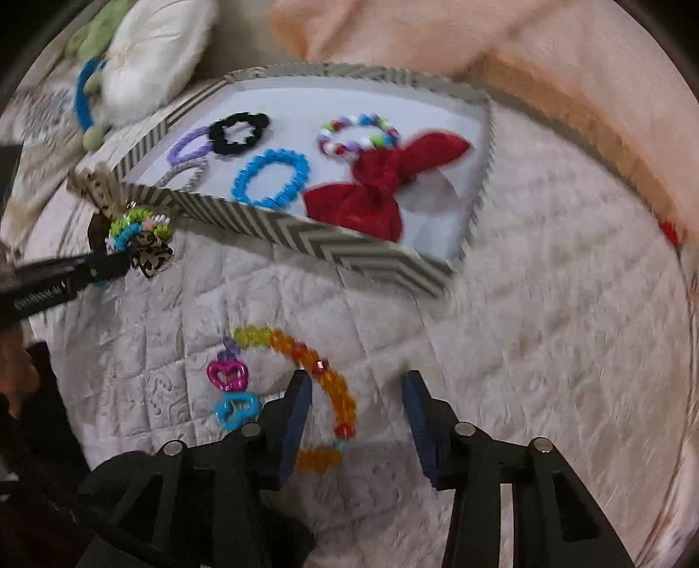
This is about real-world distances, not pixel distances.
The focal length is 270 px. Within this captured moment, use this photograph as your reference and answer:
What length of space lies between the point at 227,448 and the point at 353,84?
1.077 feet

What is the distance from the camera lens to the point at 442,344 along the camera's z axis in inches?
5.03

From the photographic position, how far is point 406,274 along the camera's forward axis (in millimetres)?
122

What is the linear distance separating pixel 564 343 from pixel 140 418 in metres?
0.25

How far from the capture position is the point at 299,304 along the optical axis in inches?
5.48

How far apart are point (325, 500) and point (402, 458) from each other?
40mm

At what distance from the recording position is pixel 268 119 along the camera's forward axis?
189 mm

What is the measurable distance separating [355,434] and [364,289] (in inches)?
2.85

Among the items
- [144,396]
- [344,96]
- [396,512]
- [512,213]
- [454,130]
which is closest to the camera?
[396,512]

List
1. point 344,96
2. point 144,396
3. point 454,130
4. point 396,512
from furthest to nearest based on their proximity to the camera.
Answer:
point 344,96
point 454,130
point 144,396
point 396,512

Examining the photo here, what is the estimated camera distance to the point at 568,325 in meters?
0.13

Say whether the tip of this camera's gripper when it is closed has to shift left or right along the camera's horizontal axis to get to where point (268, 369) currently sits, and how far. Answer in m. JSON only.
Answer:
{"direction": "left", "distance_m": 0.042}

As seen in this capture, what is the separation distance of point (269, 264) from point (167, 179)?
0.16 metres

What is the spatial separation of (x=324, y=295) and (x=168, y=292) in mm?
104

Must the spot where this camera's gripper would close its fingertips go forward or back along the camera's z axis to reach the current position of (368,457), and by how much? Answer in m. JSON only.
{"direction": "back", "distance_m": 0.021}

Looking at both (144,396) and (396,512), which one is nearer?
(396,512)

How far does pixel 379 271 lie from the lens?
0.13 m

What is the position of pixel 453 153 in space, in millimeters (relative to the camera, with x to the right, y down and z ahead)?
(56, -86, 122)

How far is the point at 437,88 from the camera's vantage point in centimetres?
19.1

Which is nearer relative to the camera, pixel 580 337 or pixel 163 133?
pixel 580 337

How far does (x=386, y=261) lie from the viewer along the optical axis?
118 mm

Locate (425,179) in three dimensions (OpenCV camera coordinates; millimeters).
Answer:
(51, -91, 167)

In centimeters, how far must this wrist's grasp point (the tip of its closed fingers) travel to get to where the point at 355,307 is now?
3.9

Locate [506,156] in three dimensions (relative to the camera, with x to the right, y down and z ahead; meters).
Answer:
(0.138, -0.137, 0.183)

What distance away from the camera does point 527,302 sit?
13.4 cm

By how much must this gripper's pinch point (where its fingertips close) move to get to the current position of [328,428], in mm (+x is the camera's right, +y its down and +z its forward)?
(-11, 17, -16)
